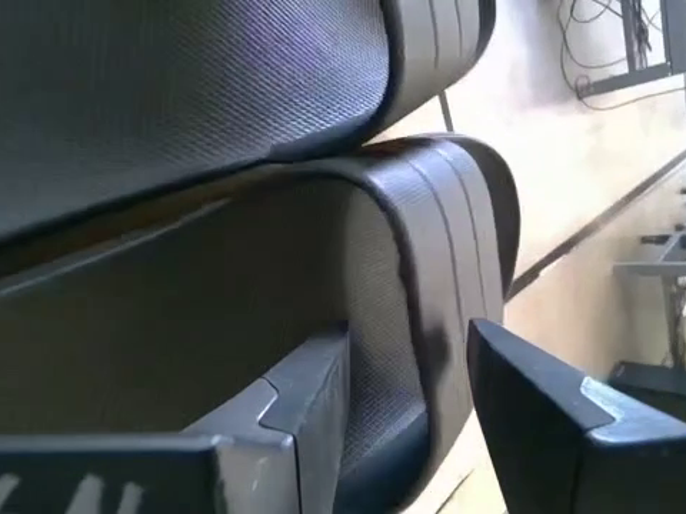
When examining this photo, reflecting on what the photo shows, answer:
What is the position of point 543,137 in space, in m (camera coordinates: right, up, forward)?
(1.055, 0.625, 2.369)

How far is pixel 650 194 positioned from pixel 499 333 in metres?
3.993

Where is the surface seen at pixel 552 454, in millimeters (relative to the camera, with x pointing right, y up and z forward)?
(30, -29, 65)

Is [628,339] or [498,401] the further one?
[628,339]

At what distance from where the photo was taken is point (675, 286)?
10.083 feet

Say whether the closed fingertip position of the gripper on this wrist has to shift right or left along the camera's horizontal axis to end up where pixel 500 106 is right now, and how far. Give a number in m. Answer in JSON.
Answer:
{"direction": "right", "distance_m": 0.724}

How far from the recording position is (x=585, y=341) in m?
2.662

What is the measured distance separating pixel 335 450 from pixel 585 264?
2.956 meters

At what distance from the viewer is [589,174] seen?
270.4 centimetres

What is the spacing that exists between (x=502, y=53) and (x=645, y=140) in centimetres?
184.4

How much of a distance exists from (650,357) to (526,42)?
240.7cm

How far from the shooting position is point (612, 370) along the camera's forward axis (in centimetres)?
288.9

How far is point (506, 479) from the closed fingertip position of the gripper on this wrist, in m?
0.036

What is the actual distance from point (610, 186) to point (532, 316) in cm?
123.0

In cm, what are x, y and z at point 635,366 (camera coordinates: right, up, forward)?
(195.4, -73.1, 296.6)

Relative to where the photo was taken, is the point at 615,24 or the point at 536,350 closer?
the point at 536,350

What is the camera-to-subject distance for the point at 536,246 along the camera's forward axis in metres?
2.324

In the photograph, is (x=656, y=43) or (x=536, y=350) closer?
(x=536, y=350)

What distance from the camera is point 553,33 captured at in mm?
2436

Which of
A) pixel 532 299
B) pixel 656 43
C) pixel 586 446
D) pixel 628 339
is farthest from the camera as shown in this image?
pixel 628 339

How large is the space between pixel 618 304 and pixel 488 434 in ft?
11.093

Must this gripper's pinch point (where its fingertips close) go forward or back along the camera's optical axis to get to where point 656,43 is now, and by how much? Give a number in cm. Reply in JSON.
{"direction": "forward", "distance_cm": 250.5}

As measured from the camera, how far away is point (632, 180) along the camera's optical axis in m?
3.108

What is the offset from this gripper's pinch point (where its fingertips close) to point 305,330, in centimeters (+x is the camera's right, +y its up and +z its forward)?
(-2.7, -0.1, 2.0)

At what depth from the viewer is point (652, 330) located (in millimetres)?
3266

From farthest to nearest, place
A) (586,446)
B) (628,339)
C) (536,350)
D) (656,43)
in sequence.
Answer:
(628,339) → (656,43) → (536,350) → (586,446)

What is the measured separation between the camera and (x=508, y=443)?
0.264ft
